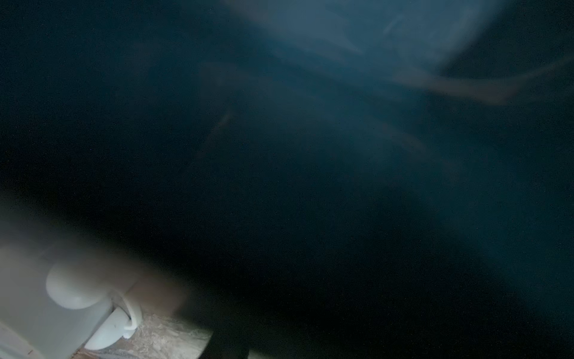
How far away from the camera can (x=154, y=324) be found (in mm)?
163

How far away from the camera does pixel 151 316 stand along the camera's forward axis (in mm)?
158

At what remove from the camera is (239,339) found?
0.073 meters

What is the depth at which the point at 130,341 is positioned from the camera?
0.190 m

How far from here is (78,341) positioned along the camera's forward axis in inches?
5.45

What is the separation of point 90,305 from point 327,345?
0.161 m

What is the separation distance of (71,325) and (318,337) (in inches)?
6.36

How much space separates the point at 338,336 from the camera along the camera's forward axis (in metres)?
0.065

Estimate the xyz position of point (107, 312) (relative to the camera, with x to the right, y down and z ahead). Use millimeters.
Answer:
(-137, 95, 156)

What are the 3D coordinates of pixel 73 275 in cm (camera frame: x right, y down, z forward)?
(-13.4, 5.6, 12.9)

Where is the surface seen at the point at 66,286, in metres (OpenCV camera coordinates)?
(-0.136, 0.061, 0.126)

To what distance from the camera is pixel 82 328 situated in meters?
0.139

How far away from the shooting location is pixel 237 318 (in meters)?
0.074

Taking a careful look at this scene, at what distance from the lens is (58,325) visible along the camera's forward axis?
0.126 m
